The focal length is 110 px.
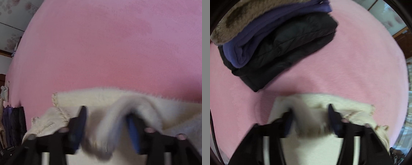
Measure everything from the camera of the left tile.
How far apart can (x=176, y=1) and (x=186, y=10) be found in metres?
0.025

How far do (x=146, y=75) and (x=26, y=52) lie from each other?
0.775 metres

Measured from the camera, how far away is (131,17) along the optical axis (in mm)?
158

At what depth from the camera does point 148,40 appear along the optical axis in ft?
0.450

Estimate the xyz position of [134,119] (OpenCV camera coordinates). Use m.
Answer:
(0.030, 0.033, 0.093)

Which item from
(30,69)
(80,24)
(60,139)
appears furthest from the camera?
(30,69)

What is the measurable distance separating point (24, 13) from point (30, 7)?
0.131 metres

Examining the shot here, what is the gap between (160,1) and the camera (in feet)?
0.413

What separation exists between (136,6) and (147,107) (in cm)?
16.5

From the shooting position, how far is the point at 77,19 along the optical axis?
26.1cm

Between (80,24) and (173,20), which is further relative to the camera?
(80,24)

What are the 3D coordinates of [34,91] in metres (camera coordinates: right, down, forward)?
(-0.262, 0.036, 0.382)

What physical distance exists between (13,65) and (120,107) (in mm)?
1475

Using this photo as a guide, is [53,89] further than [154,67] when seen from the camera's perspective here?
Yes

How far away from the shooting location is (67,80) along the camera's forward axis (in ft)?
0.778

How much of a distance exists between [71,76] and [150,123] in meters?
0.182

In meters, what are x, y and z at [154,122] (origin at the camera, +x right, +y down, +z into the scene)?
(0.053, 0.039, 0.096)

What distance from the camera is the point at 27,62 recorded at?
0.552 m

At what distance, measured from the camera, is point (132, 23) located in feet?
0.510

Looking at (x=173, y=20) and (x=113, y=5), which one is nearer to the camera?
(x=173, y=20)

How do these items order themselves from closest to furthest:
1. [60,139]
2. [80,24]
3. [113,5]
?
[60,139], [113,5], [80,24]

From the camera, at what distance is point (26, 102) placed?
1.462ft

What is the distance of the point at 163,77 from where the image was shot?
11.9cm
